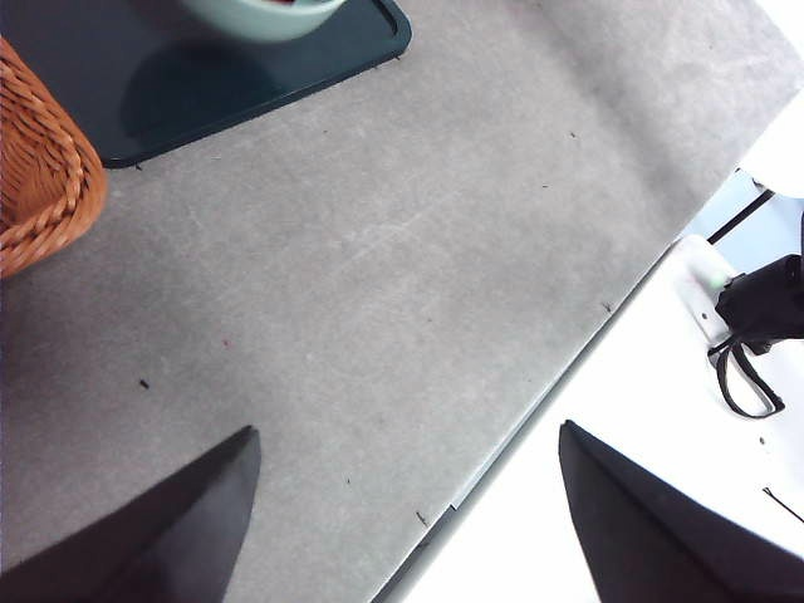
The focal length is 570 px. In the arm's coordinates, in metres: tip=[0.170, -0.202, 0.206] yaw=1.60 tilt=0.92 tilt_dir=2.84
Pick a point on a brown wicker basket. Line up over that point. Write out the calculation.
Brown wicker basket: pixel (52, 170)
Going straight down, the gripper lands at: (266, 535)
Offset right in the image ≈ -0.117 m
Offset up in the image ≈ 0.133 m
Image right, in the arm's axes = (cos(yaw), sin(yaw)) = (cos(1.60), sin(1.60)) = (-0.029, 1.000)
Image up, in the arm's axes = (-sin(yaw), cos(yaw)) = (-1.000, -0.029)
Move = offset right × image right + offset up × image up = -0.117 × (-0.029, 1.000) + 0.133 × (-1.000, -0.029) = (-0.130, -0.121) m
New position = tip + move = (0.170, -0.202) + (-0.130, -0.121) = (0.040, -0.323) m
Length of the move = √((-0.130)² + (-0.121)²) = 0.178 m
Lined up before moving (within 0.02 m)? 0.178 ≥ 0.02, so no
